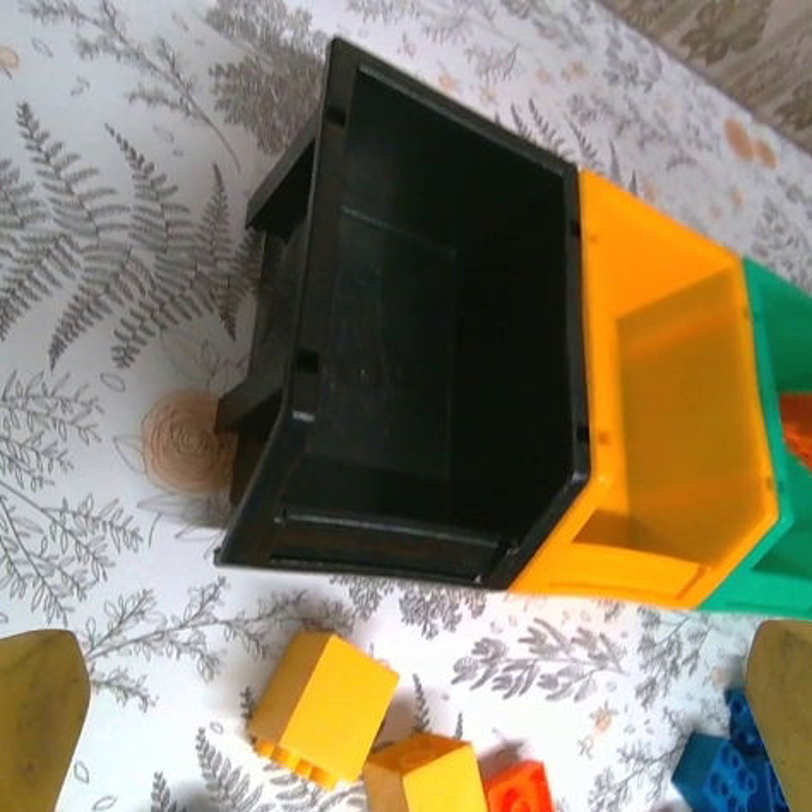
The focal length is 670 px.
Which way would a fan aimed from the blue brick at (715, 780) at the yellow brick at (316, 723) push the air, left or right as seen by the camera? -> left
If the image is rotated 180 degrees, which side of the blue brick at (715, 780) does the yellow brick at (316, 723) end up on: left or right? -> right
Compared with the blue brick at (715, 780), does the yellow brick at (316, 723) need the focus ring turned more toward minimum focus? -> yes
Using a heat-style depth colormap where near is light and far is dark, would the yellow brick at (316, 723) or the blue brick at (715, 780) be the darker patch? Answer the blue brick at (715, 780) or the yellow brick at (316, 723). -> the blue brick
